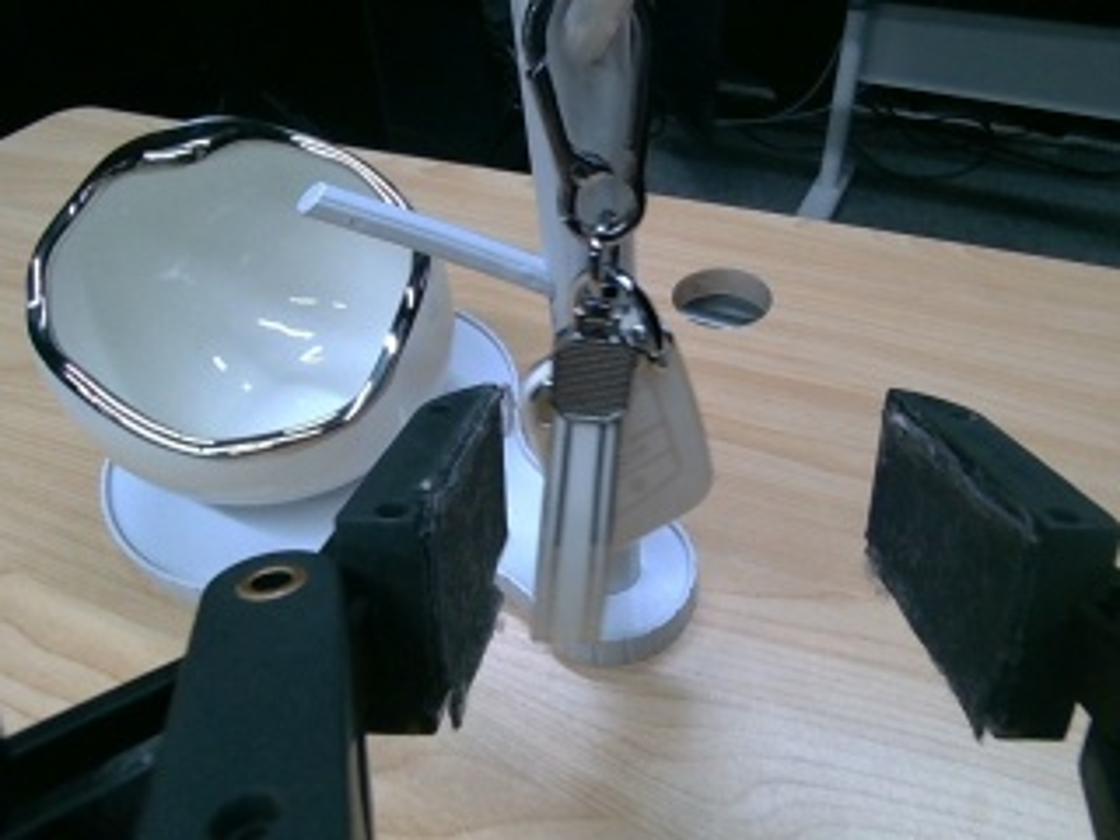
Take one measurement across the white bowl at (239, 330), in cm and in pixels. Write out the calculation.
Actual size ≈ 12.6 cm
Edges: (113, 455), (365, 164)
Size in pixels = √((365 - 113)² + (455 - 164)²) = 385 px
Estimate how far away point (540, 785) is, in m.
0.223
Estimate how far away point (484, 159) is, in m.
1.717
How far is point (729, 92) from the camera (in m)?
2.075
